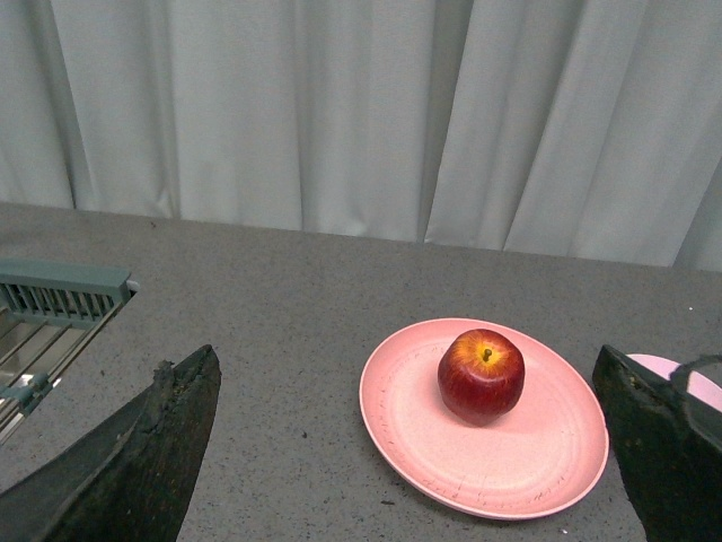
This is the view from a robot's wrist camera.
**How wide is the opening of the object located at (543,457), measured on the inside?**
0.219 metres

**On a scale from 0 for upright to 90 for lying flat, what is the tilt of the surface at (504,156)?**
1 degree

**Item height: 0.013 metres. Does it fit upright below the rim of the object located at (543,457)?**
Yes

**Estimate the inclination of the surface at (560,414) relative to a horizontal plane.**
21 degrees

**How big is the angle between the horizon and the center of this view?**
33 degrees

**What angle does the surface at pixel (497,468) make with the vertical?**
87 degrees

